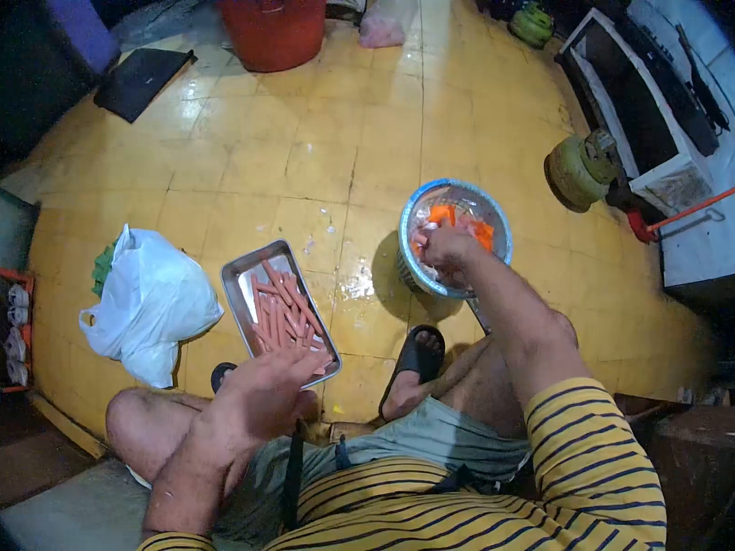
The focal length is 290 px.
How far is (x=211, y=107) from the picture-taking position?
2.510 feet

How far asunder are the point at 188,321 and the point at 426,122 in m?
0.927

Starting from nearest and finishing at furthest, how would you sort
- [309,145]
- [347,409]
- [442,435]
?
[442,435], [347,409], [309,145]

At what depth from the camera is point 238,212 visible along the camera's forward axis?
736 millimetres

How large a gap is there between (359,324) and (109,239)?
0.898 m

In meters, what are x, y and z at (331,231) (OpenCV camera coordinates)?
(-0.096, -0.118, 0.753)

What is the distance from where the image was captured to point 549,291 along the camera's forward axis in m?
0.769

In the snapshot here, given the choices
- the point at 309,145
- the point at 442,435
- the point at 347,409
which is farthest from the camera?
the point at 309,145

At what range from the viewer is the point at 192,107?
2.504 ft

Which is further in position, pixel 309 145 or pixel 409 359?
pixel 309 145

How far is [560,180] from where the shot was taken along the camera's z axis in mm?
800

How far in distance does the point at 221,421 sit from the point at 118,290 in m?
0.580

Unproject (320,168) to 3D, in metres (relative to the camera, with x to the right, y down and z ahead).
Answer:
(-0.133, -0.309, 0.772)

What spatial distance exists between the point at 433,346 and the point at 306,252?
1.351ft

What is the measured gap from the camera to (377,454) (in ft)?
1.202

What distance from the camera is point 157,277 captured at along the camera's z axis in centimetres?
52.3

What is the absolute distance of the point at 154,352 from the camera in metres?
0.524

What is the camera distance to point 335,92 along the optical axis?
83.4 centimetres

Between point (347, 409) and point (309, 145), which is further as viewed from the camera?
point (309, 145)

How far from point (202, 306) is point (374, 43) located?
44.63 inches

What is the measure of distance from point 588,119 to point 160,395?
5.845ft

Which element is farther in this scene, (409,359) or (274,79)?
(274,79)

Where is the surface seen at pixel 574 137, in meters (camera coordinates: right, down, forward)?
(0.697, -0.457, 0.679)
